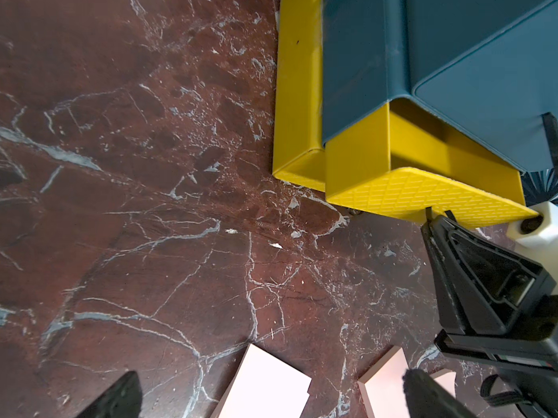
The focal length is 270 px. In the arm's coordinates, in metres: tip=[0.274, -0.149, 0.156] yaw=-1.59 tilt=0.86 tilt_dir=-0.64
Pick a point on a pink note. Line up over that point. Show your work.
Pink note: at (255, 410)
Going straight down, the gripper lands at: (172, 328)
Error right in the picture ≈ 0.072 m
Error up in the picture ≈ -0.067 m
Picture right, in the arm's axes = (cos(yaw), sin(yaw)) = (cos(-1.59), sin(-1.59)) = (-0.019, -1.000)
Picture up, in the arm's axes = (-sin(yaw), cos(yaw)) = (1.000, -0.019)
Move = error right × picture right + error up × picture up = 0.072 × (-0.019, -1.000) + (-0.067) × (1.000, -0.019) = (-0.068, -0.071) m
Goal = tip + move = (0.274, -0.149) + (-0.068, -0.071) = (0.206, -0.220) m
Distance to move = √((-0.068)² + (-0.071)²) = 0.098 m
Lined up before moving (within 0.02 m)? 0.098 ≥ 0.02, so no
